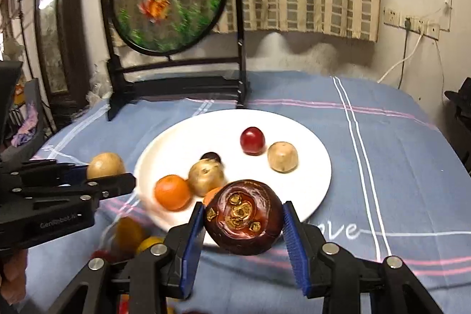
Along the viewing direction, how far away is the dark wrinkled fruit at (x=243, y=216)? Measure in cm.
10.5 centimeters
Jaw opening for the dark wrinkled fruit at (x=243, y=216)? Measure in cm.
3.9 centimeters
